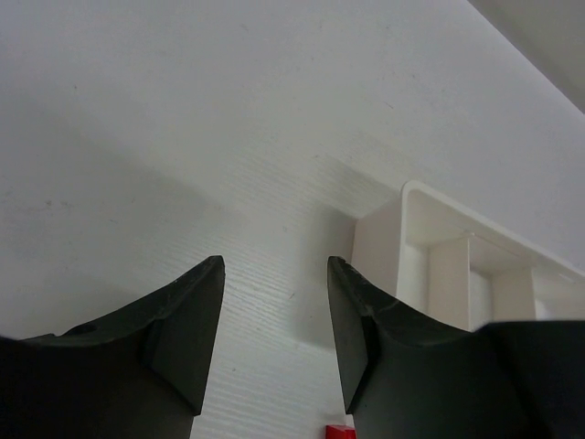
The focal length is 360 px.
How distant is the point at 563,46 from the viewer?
0.530 metres

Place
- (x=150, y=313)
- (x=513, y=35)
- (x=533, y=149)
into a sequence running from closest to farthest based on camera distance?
1. (x=150, y=313)
2. (x=533, y=149)
3. (x=513, y=35)

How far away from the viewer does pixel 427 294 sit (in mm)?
293

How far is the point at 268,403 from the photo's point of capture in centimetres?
21.1

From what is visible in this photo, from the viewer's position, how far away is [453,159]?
0.367 m

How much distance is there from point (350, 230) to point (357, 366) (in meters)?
0.188

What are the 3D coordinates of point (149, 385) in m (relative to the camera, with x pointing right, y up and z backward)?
(-0.030, -0.033, -0.073)

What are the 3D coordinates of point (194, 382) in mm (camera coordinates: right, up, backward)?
(-30, -47, -106)

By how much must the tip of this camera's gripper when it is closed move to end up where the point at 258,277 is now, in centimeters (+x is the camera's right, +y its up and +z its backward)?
(-1.7, -1.7, -7.9)

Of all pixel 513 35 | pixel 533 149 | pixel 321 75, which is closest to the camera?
pixel 321 75

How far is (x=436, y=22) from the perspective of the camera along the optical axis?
16.75 inches

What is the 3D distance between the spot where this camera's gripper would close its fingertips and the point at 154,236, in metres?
0.093

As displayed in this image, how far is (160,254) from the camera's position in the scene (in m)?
0.203

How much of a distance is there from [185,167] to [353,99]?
17.0 cm

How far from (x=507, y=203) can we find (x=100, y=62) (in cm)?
40.8

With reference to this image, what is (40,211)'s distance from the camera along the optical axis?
0.590ft

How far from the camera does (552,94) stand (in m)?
0.540

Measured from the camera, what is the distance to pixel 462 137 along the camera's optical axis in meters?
0.386

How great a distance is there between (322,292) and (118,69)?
0.636 feet

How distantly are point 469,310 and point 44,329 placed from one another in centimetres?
25.9

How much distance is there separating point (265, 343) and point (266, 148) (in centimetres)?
13.3

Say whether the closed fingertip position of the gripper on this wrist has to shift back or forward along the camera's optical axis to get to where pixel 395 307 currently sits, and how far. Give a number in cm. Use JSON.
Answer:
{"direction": "back", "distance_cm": 6.0}

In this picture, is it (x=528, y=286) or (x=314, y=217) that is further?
(x=528, y=286)

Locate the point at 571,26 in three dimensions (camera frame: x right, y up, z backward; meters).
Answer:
(0.394, 0.281, -0.504)

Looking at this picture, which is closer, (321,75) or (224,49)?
(224,49)

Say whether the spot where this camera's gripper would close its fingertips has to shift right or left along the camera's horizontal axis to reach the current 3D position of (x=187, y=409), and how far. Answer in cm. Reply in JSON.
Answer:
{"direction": "left", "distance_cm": 2.4}

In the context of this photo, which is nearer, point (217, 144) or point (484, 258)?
point (217, 144)
